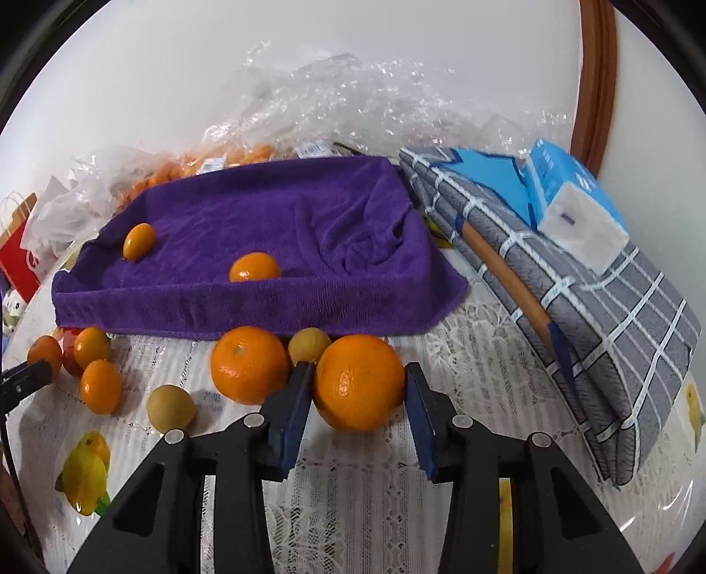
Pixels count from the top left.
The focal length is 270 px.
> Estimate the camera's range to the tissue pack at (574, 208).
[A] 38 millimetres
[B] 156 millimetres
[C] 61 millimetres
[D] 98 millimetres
B
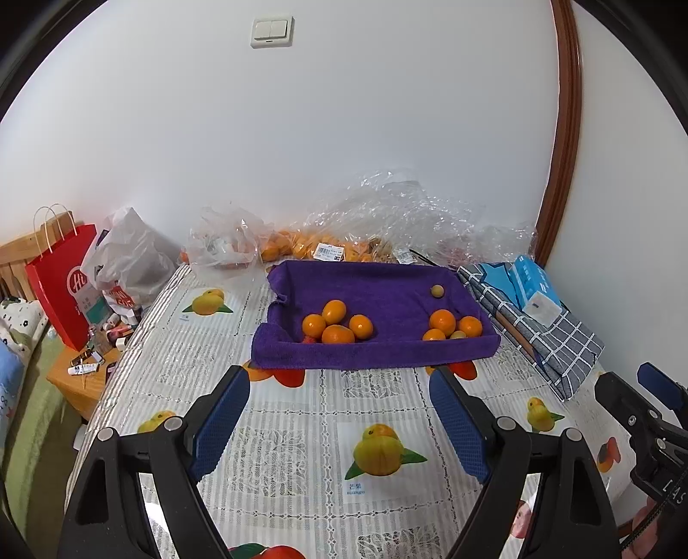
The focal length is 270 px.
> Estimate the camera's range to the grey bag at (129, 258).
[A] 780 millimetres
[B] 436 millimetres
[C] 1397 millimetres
B
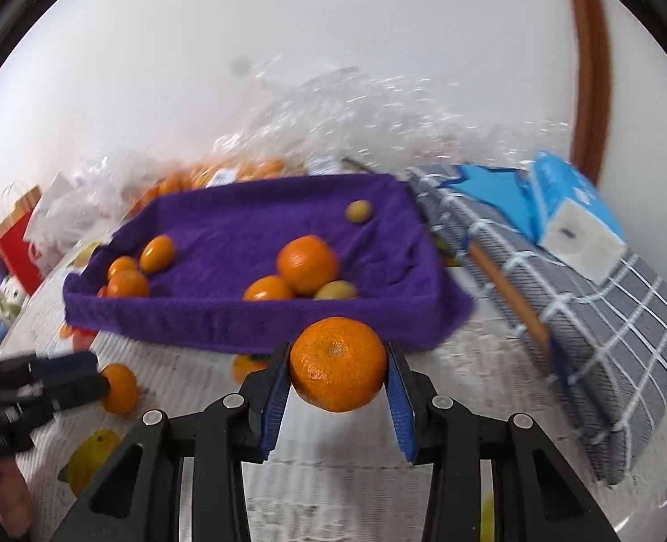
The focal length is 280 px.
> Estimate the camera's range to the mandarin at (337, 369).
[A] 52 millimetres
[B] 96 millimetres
B
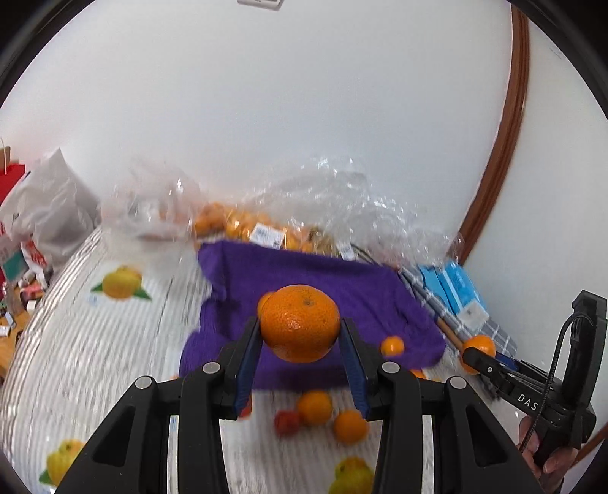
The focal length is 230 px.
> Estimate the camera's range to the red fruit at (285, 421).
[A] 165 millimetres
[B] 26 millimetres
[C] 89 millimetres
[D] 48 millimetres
A
